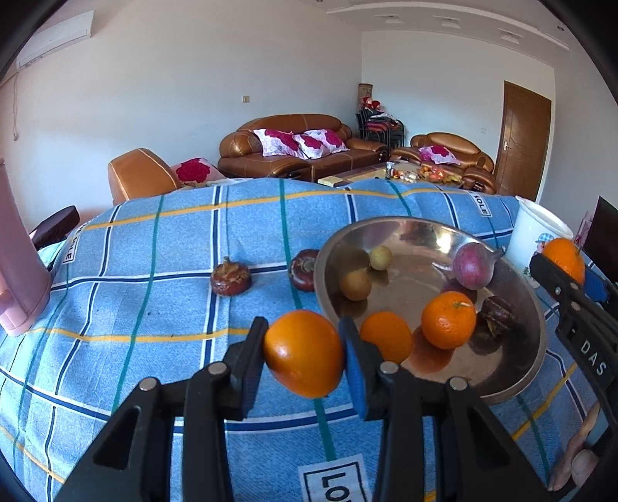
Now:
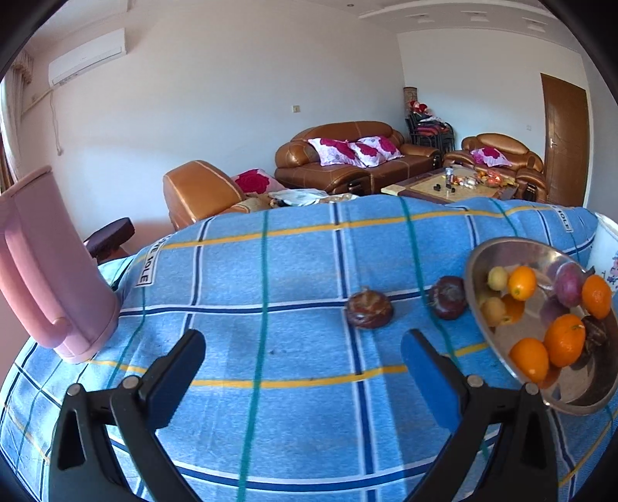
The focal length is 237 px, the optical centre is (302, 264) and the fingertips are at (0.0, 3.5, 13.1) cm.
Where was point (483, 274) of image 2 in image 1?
[358, 251]
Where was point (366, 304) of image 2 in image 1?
[223, 273]
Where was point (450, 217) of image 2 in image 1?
[327, 196]
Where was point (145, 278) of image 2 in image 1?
[69, 256]
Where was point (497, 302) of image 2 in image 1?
[359, 276]
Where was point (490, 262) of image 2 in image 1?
[371, 240]
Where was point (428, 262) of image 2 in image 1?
[299, 238]
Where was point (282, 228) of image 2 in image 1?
[172, 209]
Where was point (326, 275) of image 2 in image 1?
[201, 249]
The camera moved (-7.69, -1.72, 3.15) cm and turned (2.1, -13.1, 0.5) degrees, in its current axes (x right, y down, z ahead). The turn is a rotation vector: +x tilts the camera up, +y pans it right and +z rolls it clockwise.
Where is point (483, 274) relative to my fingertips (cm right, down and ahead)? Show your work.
Match in image 1: (358, 251)
Lens distortion: too large to triangulate
Depth by eye ≈ 19.2 cm
Right of the camera ≈ 18.7 cm
Down from the camera ≈ 1.1 cm
From the fingertips = (right, down, depth) - fingertips = (18.7, 1.1, 19.2) - (0.0, 3.5, 13.1) = (18.7, -2.4, 6.1) cm
If I closed now, would that point be between the fingertips? no
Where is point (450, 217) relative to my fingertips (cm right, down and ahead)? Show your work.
Match in image 1: (327, 196)
Lens distortion: too large to triangulate
Depth by eye ≈ 22.1 cm
Right of the camera ≈ 16.5 cm
Down from the camera ≈ -5.1 cm
From the fingertips = (right, down, depth) - fingertips = (16.5, -5.1, 22.1) - (0.0, 3.5, 13.1) = (16.5, -8.6, 9.0) cm
If I closed now, would that point be between the fingertips? no
